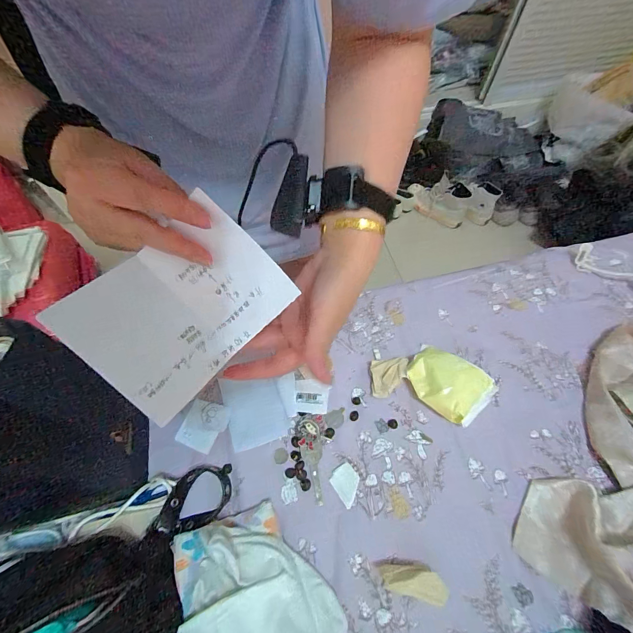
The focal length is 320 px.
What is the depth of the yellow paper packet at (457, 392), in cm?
44.1
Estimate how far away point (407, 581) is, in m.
0.325
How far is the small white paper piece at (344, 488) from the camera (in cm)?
39.5
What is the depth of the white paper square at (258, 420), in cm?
43.9
